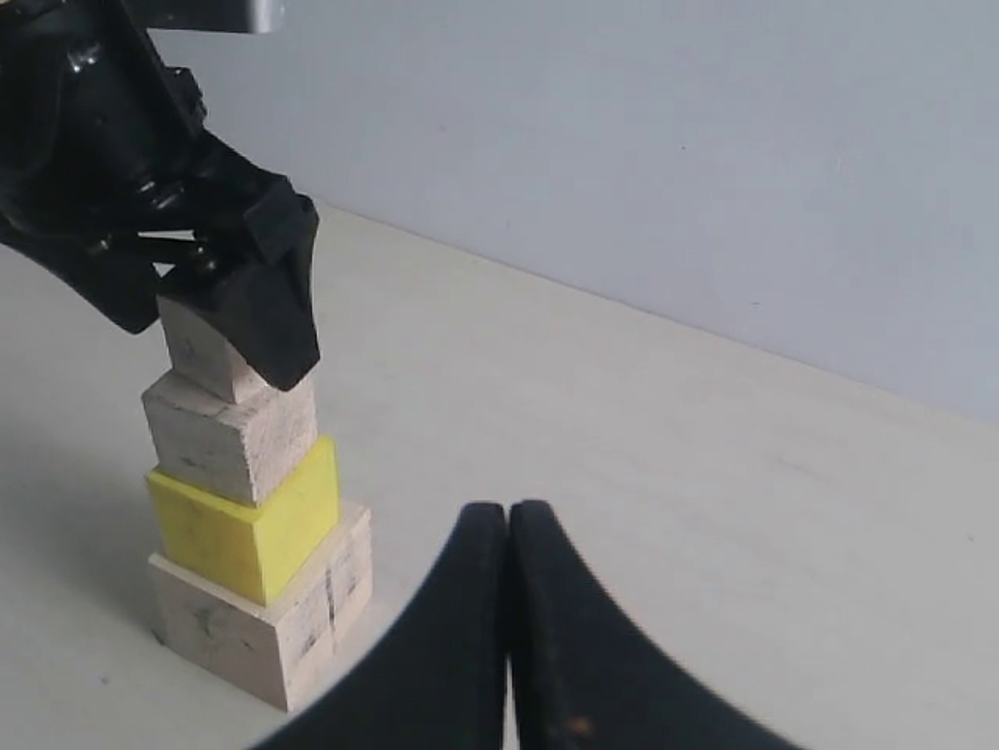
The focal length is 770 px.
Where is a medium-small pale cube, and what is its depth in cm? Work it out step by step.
Pixel: (220, 446)
Edges: (152, 436), (314, 442)
Apparent size = √((314 - 152)² + (442 - 436)²) = 162 px
Real size ≈ 6.9 cm
Depth = focal length × real size / apparent size = 770 × 6.9 / 162 = 32.8 cm
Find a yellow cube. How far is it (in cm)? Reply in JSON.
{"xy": [247, 550], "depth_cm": 34.4}
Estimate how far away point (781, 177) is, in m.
0.63
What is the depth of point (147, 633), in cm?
43.5
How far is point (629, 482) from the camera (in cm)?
55.7
